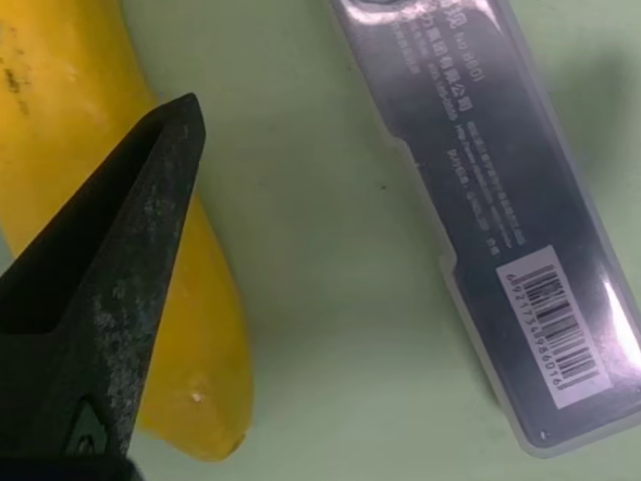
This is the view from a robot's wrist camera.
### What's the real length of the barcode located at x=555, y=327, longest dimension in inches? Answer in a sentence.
The overall length of the barcode located at x=555, y=327 works out to 1.3 in.

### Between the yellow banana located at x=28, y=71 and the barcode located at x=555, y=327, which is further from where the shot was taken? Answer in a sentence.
Out of the barcode located at x=555, y=327 and the yellow banana located at x=28, y=71, the one further from the camera is the barcode.

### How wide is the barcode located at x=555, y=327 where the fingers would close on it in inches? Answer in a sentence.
The real width of the barcode located at x=555, y=327 is roughly 0.5 in.

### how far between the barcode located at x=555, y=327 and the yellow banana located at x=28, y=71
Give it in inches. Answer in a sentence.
The yellow banana located at x=28, y=71 lies at a distance from the barcode located at x=555, y=327 of about 4.6 in.

